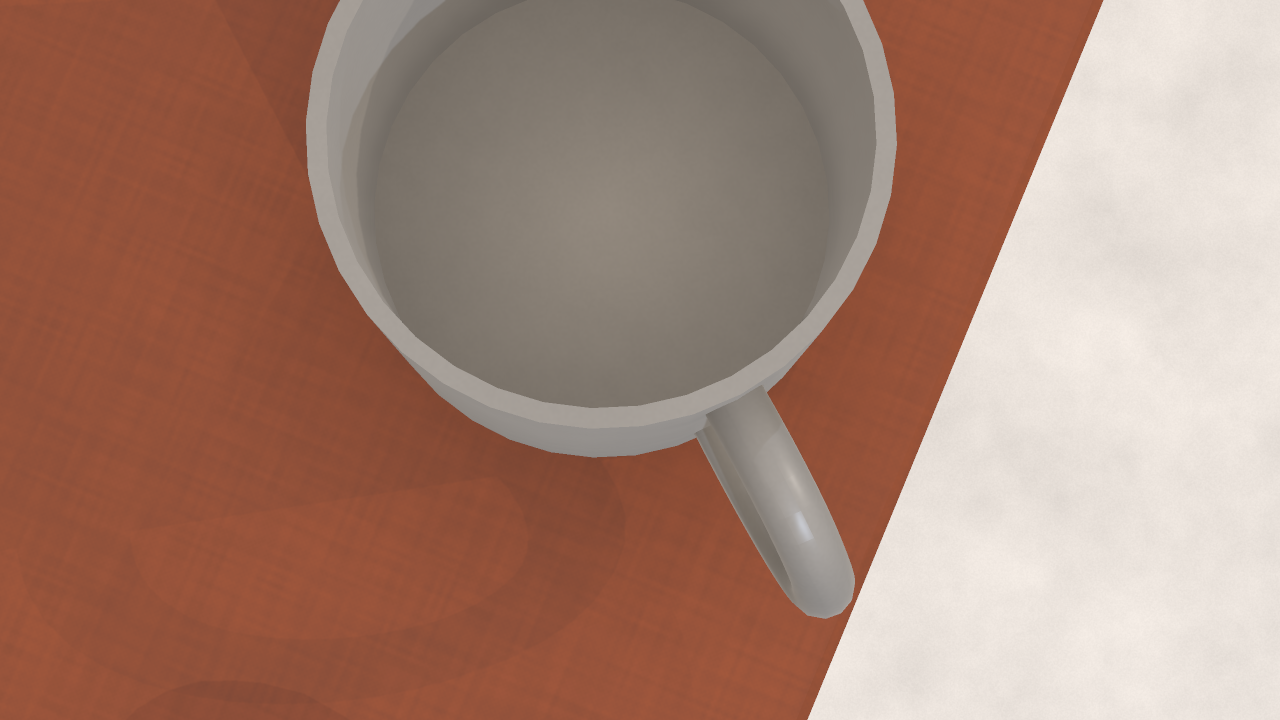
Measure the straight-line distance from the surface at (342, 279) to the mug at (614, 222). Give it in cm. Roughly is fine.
5 cm.
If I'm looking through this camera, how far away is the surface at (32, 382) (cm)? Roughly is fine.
53 cm.
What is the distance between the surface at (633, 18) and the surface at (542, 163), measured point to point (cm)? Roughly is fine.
3 cm.
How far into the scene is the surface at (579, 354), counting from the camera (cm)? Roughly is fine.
52 cm.
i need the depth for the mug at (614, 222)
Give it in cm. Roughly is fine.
53 cm.
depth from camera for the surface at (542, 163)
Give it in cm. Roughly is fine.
53 cm.
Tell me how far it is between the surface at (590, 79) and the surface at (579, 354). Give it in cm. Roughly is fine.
5 cm.
